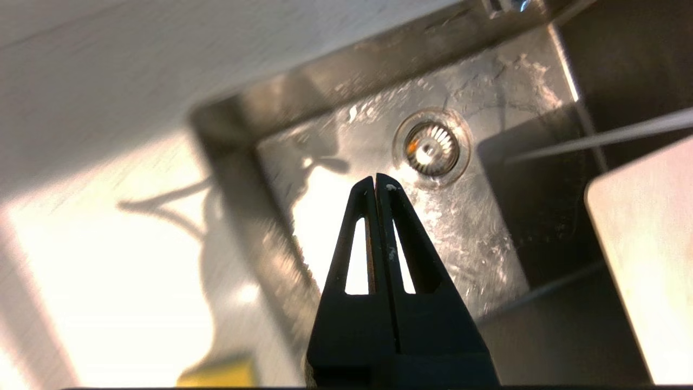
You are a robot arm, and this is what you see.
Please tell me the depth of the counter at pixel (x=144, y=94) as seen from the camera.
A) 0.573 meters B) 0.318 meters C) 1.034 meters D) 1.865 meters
B
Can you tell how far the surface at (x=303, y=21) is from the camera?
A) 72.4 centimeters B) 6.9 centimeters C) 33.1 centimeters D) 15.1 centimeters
C
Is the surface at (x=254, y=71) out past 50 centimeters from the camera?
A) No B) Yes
A
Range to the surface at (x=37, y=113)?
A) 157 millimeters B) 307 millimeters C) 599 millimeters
B
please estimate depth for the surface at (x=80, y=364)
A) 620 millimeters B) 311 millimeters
B
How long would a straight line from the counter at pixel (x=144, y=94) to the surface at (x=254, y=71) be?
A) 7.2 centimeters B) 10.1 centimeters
B
